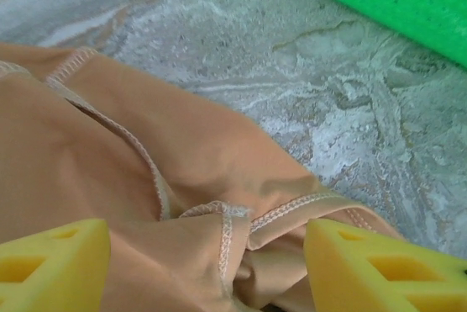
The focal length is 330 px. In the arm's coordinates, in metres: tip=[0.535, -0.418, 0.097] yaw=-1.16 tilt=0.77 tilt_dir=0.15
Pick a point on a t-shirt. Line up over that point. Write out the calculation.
T-shirt: at (223, 222)
Where the gripper would land: (183, 230)
Error right in the image ~ 0.016 m
Error up in the image ~ 0.003 m
Image right, in the arm's axes = (cos(yaw), sin(yaw)) = (cos(-1.16), sin(-1.16)) = (0.399, -0.917)
Image up, in the arm's axes = (-sin(yaw), cos(yaw)) = (0.917, 0.399)
Move = error right * image right + error up * image up = 0.016 * (0.399, -0.917) + 0.003 * (0.917, 0.399) = (0.009, -0.013) m
Target = tip + move = (0.535, -0.418) + (0.009, -0.013) = (0.544, -0.431) m
Distance to move = sqrt(0.009**2 + (-0.013)**2) = 0.016 m
Lined up before the move (within 0.02 m)? 0.016 < 0.02, so yes
